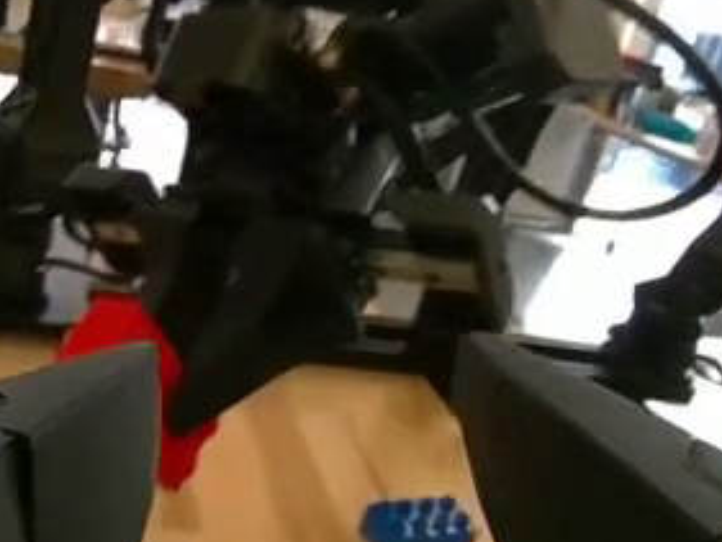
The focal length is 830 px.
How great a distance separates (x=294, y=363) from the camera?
0.295 m

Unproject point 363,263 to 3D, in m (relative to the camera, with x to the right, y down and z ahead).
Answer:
(0.000, -0.003, 0.294)

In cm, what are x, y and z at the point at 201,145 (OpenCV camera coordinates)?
(-6.2, -4.9, 31.6)

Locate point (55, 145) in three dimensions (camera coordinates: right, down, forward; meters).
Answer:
(-0.220, -0.090, 0.569)

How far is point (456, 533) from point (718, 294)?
0.407 metres

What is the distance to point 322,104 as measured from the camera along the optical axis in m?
0.300

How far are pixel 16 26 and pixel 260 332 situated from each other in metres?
1.643

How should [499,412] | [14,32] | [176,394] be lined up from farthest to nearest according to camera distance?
[14,32], [176,394], [499,412]

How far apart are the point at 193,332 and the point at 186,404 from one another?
4.0 centimetres

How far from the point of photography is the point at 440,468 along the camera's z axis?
61.5 cm

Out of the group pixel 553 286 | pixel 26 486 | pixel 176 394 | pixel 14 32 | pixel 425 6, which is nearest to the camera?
pixel 26 486

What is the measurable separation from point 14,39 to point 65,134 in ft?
3.990

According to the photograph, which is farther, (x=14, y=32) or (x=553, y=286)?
(x=553, y=286)

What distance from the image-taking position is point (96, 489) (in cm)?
7.5

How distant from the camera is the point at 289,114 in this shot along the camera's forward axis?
0.293 meters

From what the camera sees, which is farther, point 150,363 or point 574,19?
point 574,19

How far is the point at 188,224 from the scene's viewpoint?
301 millimetres

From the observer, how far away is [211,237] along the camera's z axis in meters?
0.311

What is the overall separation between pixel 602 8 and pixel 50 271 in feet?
1.573

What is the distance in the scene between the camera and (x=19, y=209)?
0.580 m

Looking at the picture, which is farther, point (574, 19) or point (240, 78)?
point (574, 19)

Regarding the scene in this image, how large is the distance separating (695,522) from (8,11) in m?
1.865

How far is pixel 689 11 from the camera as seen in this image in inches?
180.90
